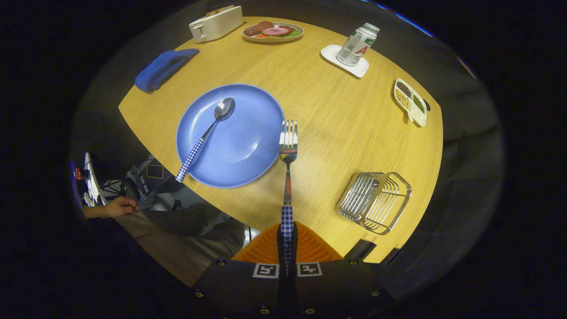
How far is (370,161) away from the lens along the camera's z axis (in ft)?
0.910

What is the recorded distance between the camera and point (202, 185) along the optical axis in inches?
9.69

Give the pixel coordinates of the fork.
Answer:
[288, 147]

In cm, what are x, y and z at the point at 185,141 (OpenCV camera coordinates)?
(-18.8, -4.1, 23.6)

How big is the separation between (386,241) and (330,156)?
31.7 cm

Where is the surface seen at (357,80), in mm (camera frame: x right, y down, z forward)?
(193, -244, 304)

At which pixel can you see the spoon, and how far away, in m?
[208,131], 0.245 m

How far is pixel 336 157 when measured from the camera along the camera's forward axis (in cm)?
27.2

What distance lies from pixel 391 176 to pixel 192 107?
1.522 feet

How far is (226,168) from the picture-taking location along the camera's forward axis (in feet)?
0.800

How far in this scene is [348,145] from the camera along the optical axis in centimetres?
27.8

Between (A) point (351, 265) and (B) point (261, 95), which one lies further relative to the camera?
(B) point (261, 95)

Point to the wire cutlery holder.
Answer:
(375, 202)

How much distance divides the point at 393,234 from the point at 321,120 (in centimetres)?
39.3

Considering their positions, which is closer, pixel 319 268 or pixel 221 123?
pixel 319 268

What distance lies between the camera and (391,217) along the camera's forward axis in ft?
0.878

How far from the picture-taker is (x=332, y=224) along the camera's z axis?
257 mm

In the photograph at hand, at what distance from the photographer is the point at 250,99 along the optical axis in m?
0.264

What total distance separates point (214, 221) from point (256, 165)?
0.461 m

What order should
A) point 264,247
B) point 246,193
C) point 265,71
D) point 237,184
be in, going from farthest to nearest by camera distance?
point 265,71
point 246,193
point 237,184
point 264,247
